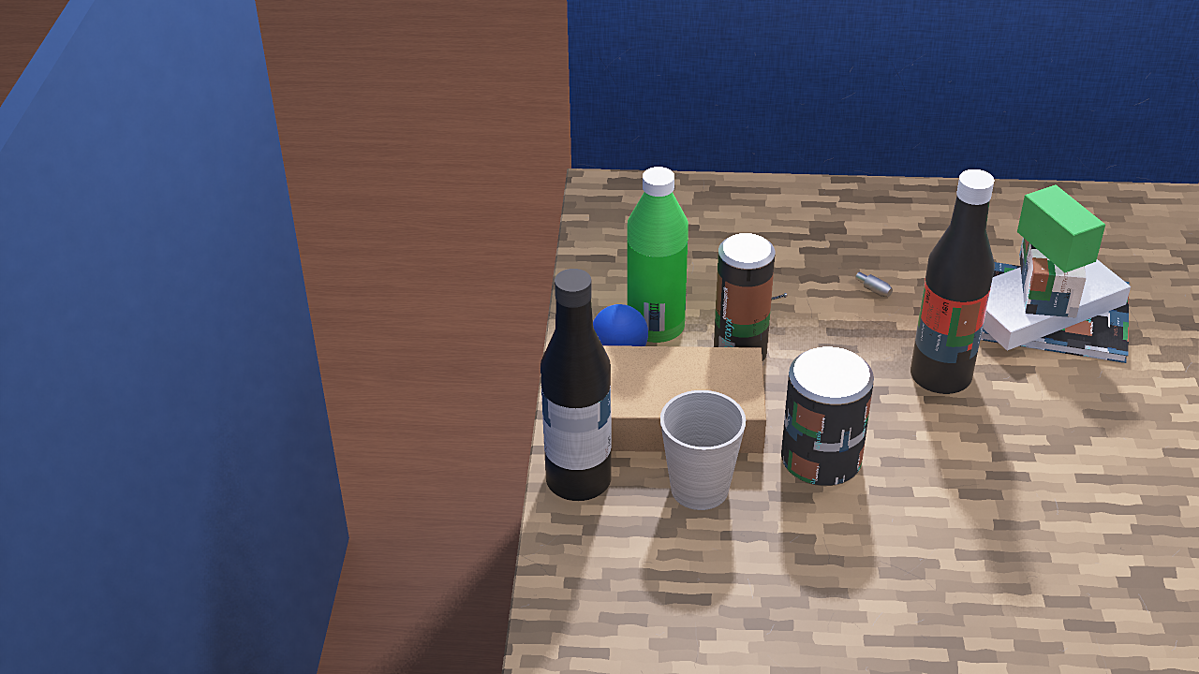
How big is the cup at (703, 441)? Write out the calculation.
True span ≈ 10.5 cm
Endpoints: (703, 390), (703, 509)
Span in pixels = 509 - 390 = 119 px
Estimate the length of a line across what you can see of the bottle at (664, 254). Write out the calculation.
True span ≈ 5.7 cm
Endpoints: (628, 254), (687, 254)
Span in pixels = 687 - 628 = 59 px
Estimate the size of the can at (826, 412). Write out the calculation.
True span ≈ 12.6 cm
Endpoints: (819, 485), (834, 347)
Span in pixels = √((834 - 819)² + (485 - 347)²) = 139 px
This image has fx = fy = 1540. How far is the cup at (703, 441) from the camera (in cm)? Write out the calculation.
Depth = focal length · true span / span in pixels = 1540 · 10.5 / 119 = 135.9 cm
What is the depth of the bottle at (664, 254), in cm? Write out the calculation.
Depth = focal length · true span / span in pixels = 1540 · 5.7 / 59 = 148.8 cm
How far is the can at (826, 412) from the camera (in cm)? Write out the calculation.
Depth = focal length · true span / span in pixels = 1540 · 12.6 / 139 = 139.6 cm
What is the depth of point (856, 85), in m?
1.88
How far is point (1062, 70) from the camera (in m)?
1.85
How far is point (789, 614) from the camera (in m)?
1.28
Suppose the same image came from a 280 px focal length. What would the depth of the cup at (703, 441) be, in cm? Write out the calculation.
Depth = focal length · true span / span in pixels = 280 · 10.5 / 119 = 24.7 cm
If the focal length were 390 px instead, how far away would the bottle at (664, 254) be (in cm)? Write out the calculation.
Depth = focal length · true span / span in pixels = 390 · 5.7 / 59 = 37.7 cm
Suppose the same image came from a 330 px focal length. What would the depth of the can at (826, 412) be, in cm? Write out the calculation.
Depth = focal length · true span / span in pixels = 330 · 12.6 / 139 = 29.9 cm
